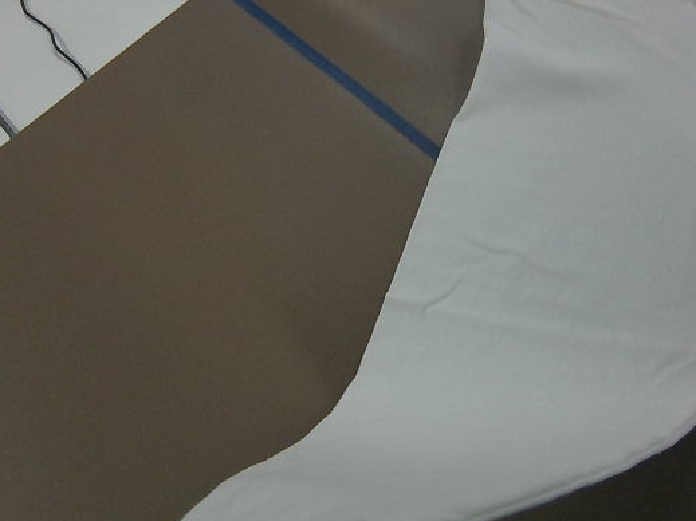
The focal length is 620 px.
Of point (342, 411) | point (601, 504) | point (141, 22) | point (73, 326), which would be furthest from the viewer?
point (141, 22)

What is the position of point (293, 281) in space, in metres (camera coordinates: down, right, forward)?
(0.015, -0.039, 0.438)

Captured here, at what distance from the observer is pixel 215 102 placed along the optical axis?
514mm

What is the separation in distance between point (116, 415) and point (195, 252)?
0.125 metres

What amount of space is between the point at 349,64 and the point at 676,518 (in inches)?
15.19

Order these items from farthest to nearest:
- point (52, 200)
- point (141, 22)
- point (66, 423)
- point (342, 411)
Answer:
point (141, 22) → point (52, 200) → point (66, 423) → point (342, 411)

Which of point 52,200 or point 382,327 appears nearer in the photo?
point 382,327

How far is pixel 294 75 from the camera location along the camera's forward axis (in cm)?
51.3

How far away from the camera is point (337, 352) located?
0.412m

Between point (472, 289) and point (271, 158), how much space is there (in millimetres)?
186

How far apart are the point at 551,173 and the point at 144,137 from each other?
0.322 meters

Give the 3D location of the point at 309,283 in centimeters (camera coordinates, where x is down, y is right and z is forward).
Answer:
(1.6, -2.7, 43.5)

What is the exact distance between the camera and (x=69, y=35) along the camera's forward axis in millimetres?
727

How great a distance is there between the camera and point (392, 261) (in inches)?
17.04

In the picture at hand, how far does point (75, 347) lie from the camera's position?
1.446 ft

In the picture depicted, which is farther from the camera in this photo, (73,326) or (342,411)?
(73,326)

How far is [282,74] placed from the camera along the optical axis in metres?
0.516

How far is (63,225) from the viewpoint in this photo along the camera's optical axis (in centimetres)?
48.5

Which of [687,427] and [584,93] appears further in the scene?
[584,93]

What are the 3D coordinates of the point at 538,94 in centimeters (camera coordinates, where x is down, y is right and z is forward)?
(-12.5, 14.3, 46.9)

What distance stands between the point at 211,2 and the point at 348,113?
18.9 centimetres

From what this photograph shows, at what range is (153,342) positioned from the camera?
0.434 meters

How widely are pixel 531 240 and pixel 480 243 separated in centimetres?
3.3
